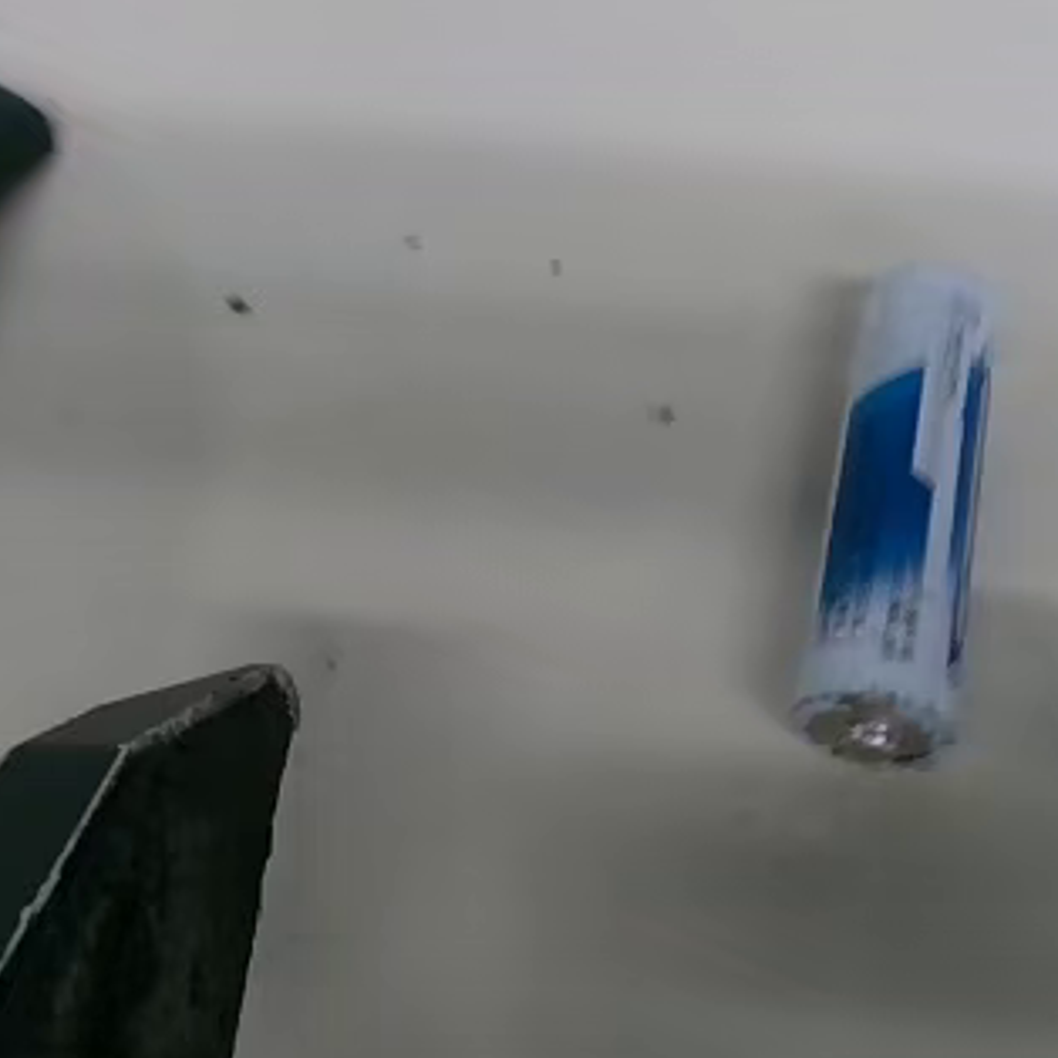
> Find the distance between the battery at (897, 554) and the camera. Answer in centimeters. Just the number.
10.7
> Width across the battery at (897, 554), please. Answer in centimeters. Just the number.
1.2
